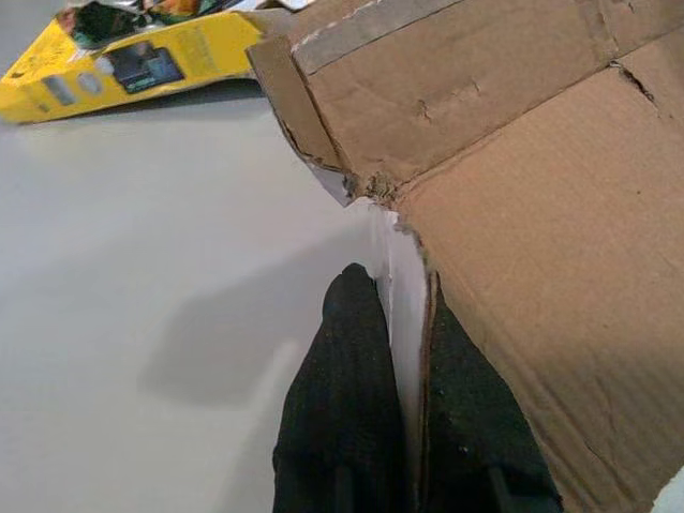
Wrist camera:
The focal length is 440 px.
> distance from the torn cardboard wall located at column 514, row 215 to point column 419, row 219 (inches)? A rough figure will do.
1 inch
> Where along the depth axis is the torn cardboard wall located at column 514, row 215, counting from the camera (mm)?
124 millimetres
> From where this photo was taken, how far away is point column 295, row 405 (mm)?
63 millimetres
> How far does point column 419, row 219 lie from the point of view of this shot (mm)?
120 millimetres
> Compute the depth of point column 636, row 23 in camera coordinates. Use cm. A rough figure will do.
15 centimetres
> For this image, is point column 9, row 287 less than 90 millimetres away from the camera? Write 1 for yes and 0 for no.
0
